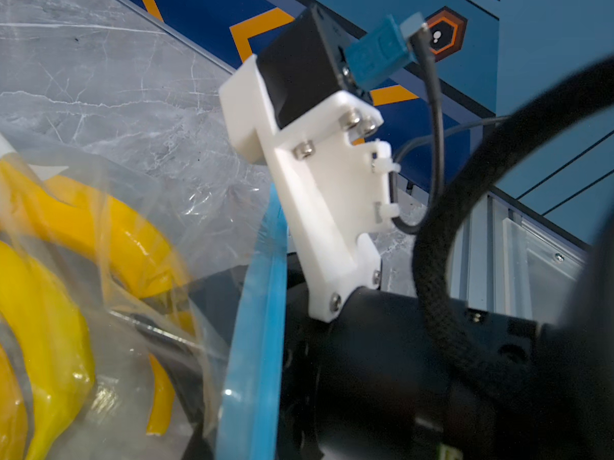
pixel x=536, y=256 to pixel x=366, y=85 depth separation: 0.316 meters
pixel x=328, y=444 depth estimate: 0.114 meters
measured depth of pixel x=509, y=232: 0.438 meters
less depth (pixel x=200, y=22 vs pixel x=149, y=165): pixel x=149, y=165
